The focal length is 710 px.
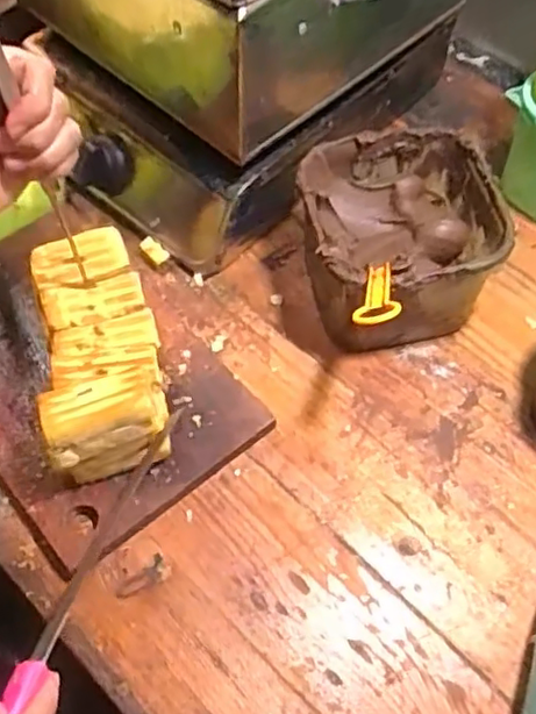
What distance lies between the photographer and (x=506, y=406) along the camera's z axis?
0.57m

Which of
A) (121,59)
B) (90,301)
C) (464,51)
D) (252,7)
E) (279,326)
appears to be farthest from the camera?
(464,51)

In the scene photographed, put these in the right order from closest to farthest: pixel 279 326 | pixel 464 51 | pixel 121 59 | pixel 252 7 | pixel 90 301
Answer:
pixel 252 7, pixel 90 301, pixel 279 326, pixel 121 59, pixel 464 51

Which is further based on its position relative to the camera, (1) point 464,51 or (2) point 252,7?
(1) point 464,51

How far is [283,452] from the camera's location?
1.807ft

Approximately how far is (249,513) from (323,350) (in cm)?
17.4

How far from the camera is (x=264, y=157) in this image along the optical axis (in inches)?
23.51

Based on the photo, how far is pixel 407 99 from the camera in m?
0.76

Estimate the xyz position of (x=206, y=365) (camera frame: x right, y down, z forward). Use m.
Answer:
(-0.050, 0.008, 0.575)

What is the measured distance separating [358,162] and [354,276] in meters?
0.14

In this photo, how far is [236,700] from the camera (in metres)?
0.45

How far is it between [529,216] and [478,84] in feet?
0.68

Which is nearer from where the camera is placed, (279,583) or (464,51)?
(279,583)

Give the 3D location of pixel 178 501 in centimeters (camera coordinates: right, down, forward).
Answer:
(-6.8, 11.0, 52.6)

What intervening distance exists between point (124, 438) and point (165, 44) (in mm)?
394

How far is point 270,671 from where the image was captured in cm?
46.2

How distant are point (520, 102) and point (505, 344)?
0.666 ft

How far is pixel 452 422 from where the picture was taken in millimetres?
565

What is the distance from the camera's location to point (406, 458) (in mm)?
548

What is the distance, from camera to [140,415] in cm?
46.8

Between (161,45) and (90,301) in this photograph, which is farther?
(161,45)

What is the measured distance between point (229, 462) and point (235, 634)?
0.428 feet

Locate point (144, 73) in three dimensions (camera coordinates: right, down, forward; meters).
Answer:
(-0.116, -0.265, 0.685)
